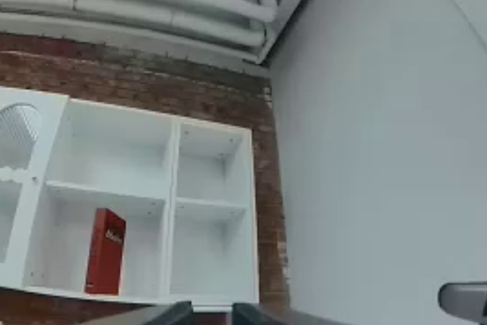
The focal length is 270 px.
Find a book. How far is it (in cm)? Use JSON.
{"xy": [106, 251], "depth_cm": 78.1}
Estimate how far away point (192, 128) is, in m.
1.048
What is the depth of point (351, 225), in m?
0.913
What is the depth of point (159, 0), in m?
1.308
